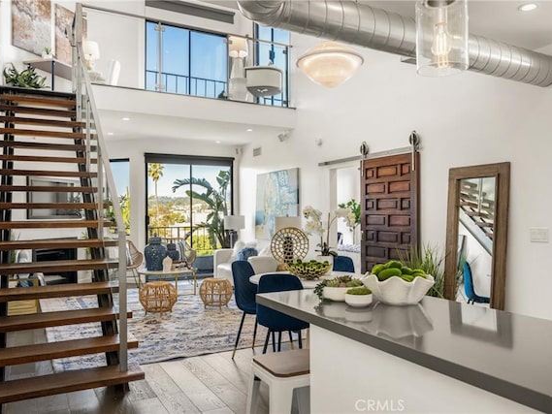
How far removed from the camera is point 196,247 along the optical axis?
34.3ft

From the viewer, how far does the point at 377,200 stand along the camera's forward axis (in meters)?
6.01

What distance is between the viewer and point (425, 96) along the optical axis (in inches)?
207

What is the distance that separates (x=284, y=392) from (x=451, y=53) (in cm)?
182

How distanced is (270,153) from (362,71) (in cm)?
327

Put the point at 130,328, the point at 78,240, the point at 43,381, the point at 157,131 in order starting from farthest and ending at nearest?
the point at 157,131 > the point at 130,328 > the point at 78,240 > the point at 43,381

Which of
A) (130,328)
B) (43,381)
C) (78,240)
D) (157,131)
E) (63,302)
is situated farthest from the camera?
(157,131)

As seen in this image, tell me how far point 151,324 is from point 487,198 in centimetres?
413

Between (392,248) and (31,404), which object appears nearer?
(31,404)

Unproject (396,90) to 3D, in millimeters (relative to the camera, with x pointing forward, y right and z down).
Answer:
(5703, 1497, -1448)

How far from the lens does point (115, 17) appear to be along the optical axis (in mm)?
9310

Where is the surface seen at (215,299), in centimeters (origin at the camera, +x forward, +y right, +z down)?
(684, -89, 137)

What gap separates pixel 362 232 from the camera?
20.5 ft

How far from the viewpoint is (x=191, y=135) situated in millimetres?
9004

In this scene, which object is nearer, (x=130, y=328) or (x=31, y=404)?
(x=31, y=404)

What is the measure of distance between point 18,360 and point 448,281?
3.93 metres

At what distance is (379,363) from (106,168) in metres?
2.89

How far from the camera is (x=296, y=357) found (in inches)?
88.8

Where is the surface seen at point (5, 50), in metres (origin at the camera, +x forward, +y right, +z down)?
(6.85, -3.99, -2.30)

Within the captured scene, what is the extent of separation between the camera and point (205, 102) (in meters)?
7.21

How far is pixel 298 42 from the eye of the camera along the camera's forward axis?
7979mm

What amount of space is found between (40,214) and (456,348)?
819cm
